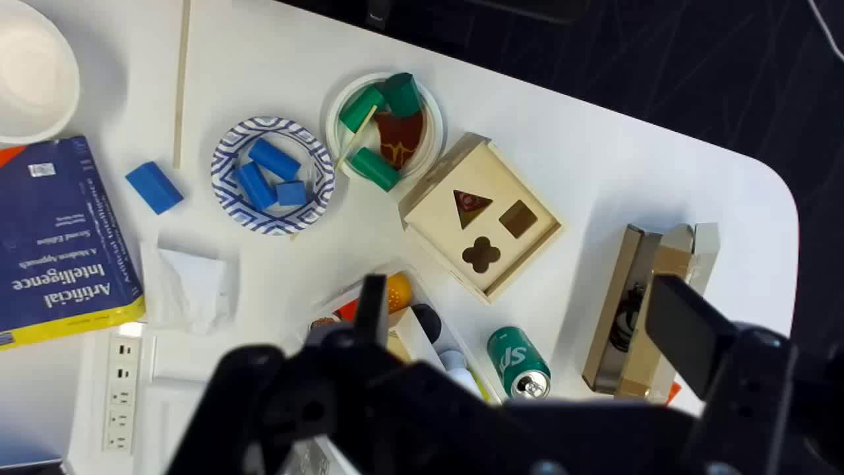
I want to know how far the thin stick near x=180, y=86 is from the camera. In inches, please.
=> 23.9 inches
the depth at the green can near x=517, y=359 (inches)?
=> 27.1 inches
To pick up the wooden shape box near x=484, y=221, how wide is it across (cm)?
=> 17.9 centimetres
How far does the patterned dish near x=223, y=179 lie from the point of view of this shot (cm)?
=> 62.0 centimetres
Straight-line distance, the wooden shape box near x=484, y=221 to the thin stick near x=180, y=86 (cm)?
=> 42.2 centimetres
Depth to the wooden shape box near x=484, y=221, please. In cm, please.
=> 64.2 centimetres
